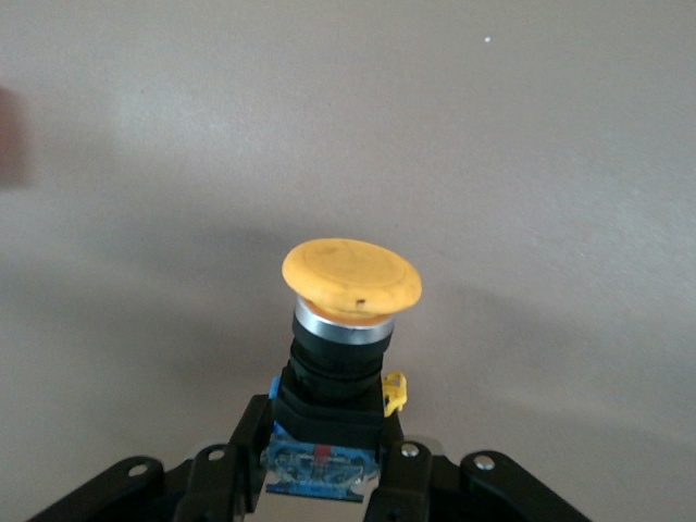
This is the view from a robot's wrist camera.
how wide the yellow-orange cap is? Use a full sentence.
In reality, the yellow-orange cap is 4.3 cm wide.
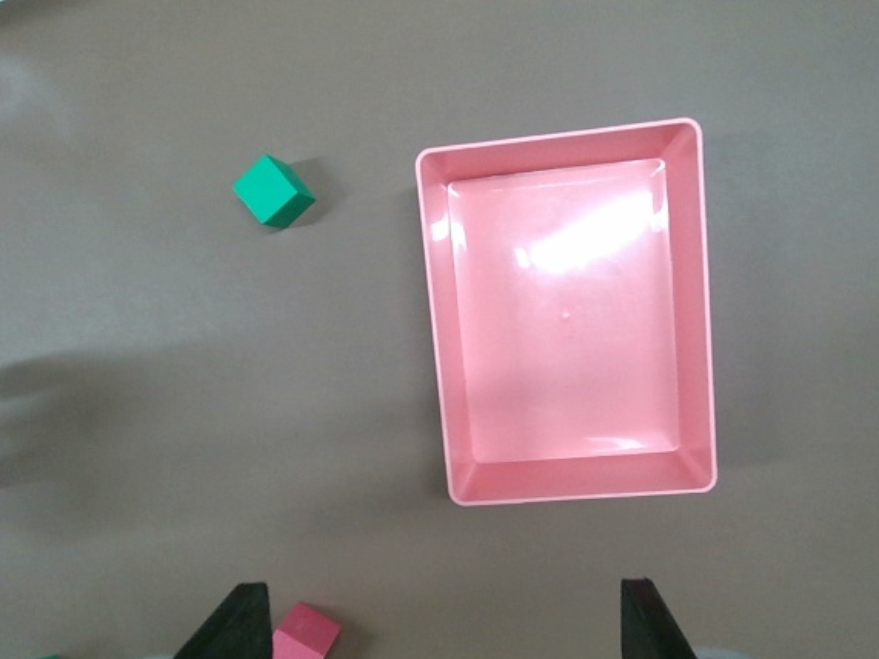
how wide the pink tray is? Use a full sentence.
In reality, the pink tray is 24.4 cm wide.
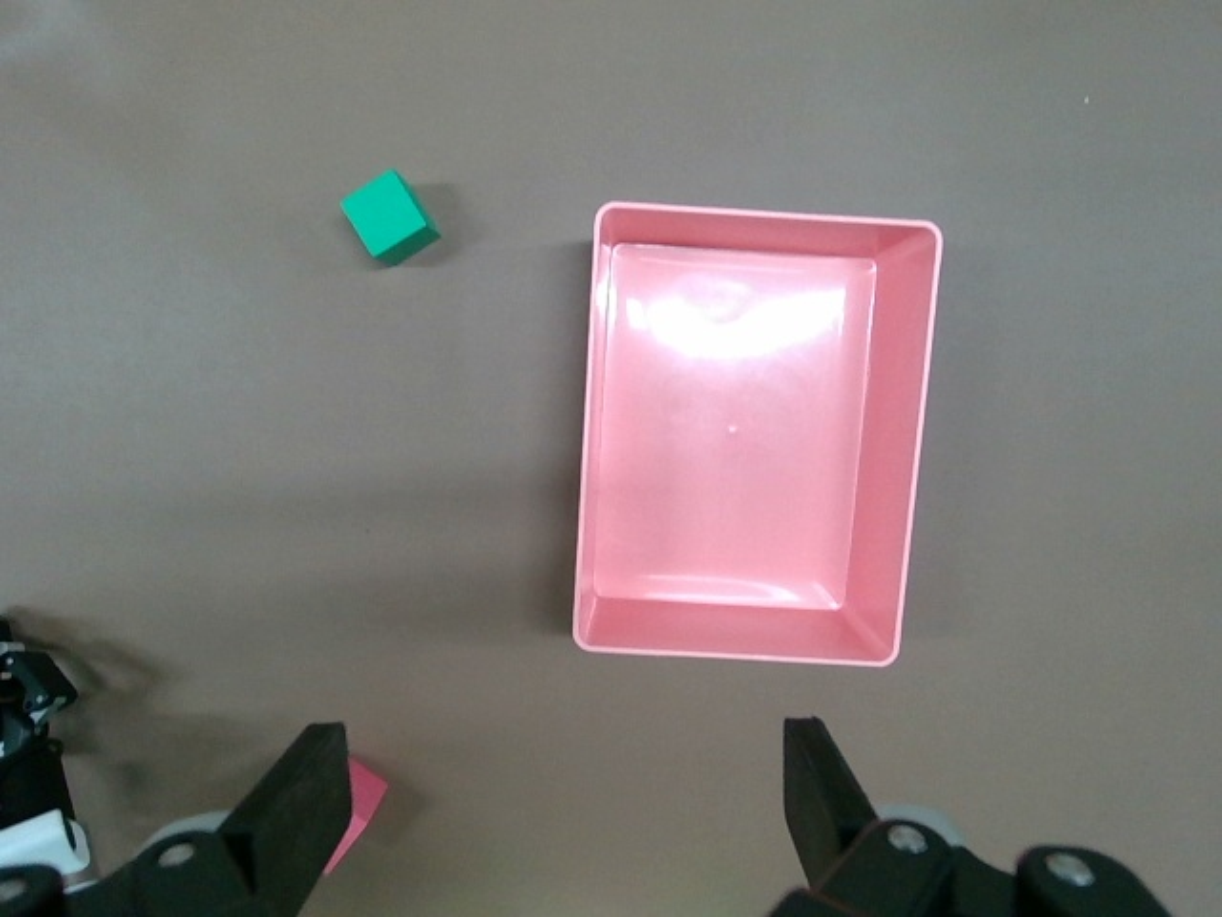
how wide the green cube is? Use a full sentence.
In reality, the green cube is 5.1 cm wide.
